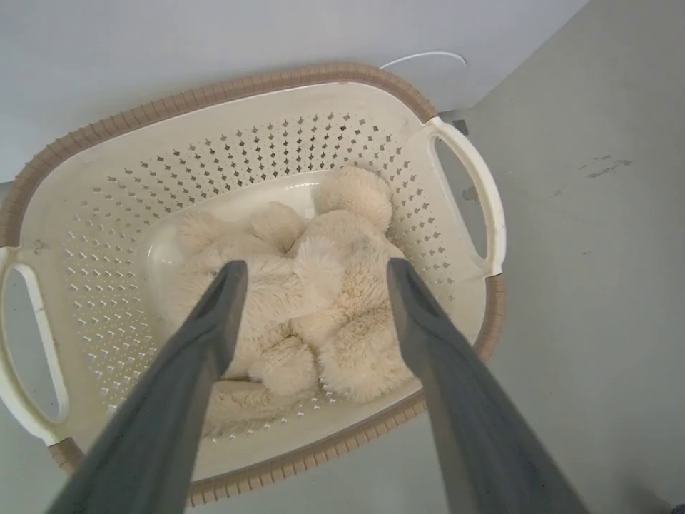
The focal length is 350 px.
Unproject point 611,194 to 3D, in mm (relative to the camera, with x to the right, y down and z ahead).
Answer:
(343, -80, 449)

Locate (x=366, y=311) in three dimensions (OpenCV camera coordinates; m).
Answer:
(0.015, 0.040, 0.256)

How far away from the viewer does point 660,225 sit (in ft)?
1.493

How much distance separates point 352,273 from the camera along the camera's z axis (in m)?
0.257

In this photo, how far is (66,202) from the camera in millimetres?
226

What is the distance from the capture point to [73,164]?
0.692ft

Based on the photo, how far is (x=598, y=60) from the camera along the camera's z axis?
1.535ft

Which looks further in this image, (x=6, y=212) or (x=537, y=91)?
(x=537, y=91)

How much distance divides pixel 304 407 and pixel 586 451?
0.358 m

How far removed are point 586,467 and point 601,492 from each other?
0.034 meters

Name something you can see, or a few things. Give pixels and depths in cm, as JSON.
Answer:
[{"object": "plush laundry", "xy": [322, 313], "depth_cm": 25.2}, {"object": "basket", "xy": [247, 149], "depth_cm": 29.3}]

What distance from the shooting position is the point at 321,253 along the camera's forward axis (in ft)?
0.755

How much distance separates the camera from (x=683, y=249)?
1.496 ft

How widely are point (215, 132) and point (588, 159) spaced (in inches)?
17.95

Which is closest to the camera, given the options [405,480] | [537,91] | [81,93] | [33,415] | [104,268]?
[33,415]

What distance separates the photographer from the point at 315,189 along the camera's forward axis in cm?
37.1

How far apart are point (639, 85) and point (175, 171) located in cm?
61.0

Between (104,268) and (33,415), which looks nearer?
(33,415)
